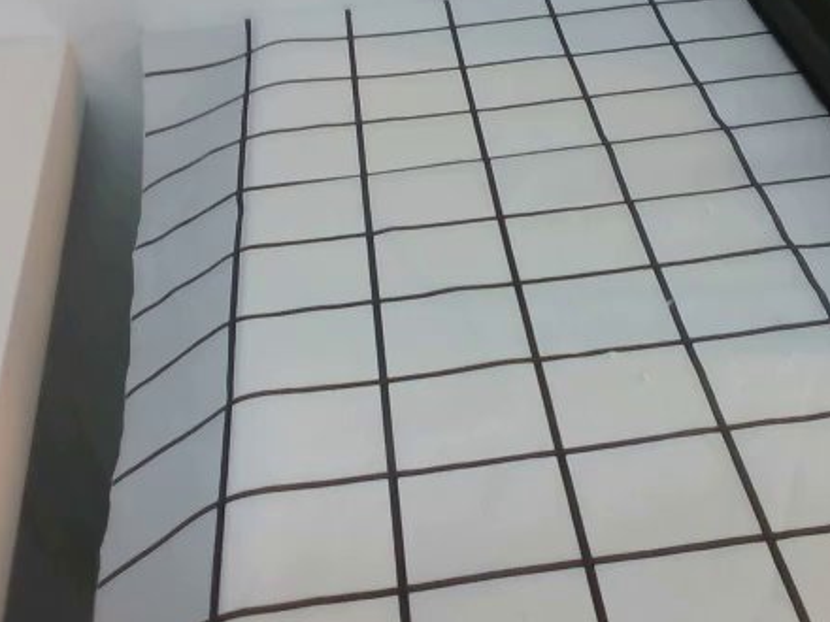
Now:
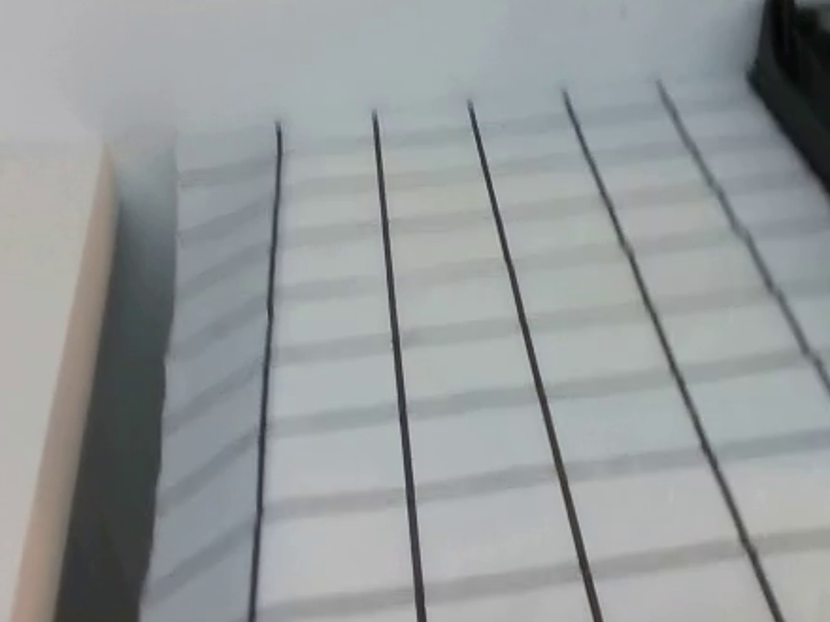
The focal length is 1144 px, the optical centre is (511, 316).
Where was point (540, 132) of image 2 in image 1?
[520, 33]
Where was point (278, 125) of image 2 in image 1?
[247, 22]
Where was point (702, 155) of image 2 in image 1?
[685, 54]
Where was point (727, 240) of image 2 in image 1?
[709, 137]
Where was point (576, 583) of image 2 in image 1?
[551, 466]
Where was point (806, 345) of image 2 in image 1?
[787, 238]
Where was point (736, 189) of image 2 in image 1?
[719, 86]
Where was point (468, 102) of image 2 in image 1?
[445, 2]
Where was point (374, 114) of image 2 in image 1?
[347, 13]
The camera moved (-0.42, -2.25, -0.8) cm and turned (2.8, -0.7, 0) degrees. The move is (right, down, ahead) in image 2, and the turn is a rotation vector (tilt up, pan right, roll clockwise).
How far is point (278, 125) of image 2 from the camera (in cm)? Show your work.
In image 1: (247, 22)
Lens distortion: small
Corrected for the turn = (247, 22) rotated by (-2.8, 0.7, 0) degrees = (265, 82)
Disparity in y = 82 - 125 = -43 px
Pixels from centre = 82 - 316 = -234 px
Depth = (focal length * move down - pixels from centre * move ahead) / disparity = (1144 * (-2.25) - (-234) * (-0.8)) / (-43) = (-2574 - 187.2) / (-43) = -2761.2 / (-43) = 64.2 cm
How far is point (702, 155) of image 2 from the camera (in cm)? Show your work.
In image 1: (685, 54)
Lens distortion: small
Corrected for the turn = (685, 54) rotated by (-2.8, 0.7, 0) degrees = (698, 112)
Disparity in y = 112 - 155 = -43 px
Pixels from centre = 112 - 316 = -204 px
Depth = (focal length * move down - pixels from centre * move ahead) / disparity = (1144 * (-2.25) - (-204) * (-0.8)) / (-43) = (-2574 - 163.2) / (-43) = -2737.2 / (-43) = 63.7 cm
